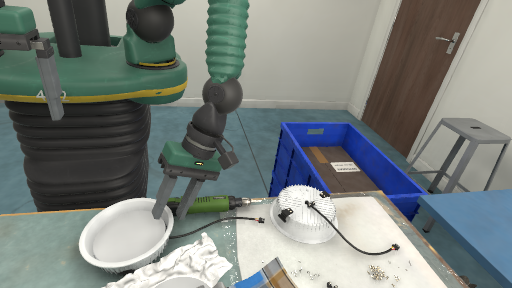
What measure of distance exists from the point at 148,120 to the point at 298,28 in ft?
7.620

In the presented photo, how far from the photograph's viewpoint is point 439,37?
7.018 ft

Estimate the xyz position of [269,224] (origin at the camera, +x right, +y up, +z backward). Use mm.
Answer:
(31, -185, -646)

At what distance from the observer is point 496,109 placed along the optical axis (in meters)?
1.812

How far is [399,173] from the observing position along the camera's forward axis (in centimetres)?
117.4

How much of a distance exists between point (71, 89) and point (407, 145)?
262.3cm

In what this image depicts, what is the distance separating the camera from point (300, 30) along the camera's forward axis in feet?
9.267

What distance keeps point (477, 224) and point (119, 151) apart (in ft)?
3.249

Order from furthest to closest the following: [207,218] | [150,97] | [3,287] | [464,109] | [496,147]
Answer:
[464,109], [496,147], [150,97], [207,218], [3,287]

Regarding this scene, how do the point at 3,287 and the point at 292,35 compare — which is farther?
the point at 292,35

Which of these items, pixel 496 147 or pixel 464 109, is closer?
pixel 496 147

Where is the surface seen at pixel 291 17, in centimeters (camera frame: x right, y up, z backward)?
(34.6, 123.2, -274.0)

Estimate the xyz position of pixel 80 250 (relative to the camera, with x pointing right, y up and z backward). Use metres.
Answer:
(-0.306, -0.186, -0.491)

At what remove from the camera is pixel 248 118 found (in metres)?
2.896

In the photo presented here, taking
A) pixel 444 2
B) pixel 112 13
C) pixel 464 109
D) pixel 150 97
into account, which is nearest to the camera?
pixel 150 97

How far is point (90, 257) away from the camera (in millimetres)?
479

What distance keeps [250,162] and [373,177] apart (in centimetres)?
106.3

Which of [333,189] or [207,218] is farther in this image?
[333,189]

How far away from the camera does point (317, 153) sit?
58.61 inches

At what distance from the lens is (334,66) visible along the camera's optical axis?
3114mm

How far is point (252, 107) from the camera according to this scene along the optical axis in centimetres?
313.7

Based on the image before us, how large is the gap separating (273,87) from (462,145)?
1.786 m

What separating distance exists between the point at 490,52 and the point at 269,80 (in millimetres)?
1831
